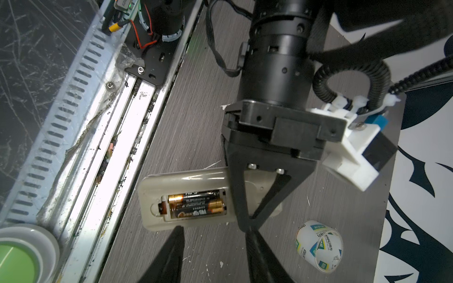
remaining end effector advance to the remote control at <157, 195>: 4.3 cm
measured fingertip distance to the batteries at <196, 203>: 4.8 cm
L/R of the remote control at <157, 195> w.r.t. gripper: left
